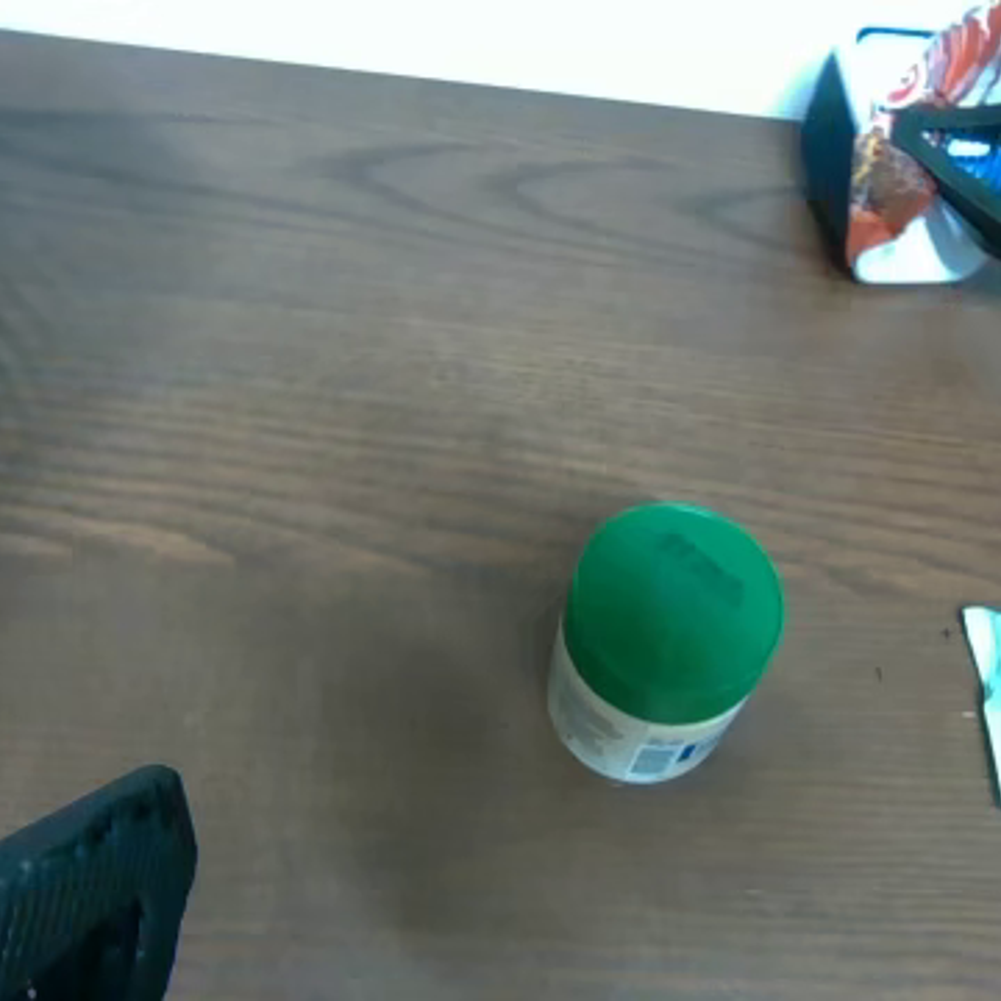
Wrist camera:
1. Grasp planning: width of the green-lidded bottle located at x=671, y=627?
~6.0 cm
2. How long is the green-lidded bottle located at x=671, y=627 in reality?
~9.7 cm
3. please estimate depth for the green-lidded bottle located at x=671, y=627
~26.6 cm
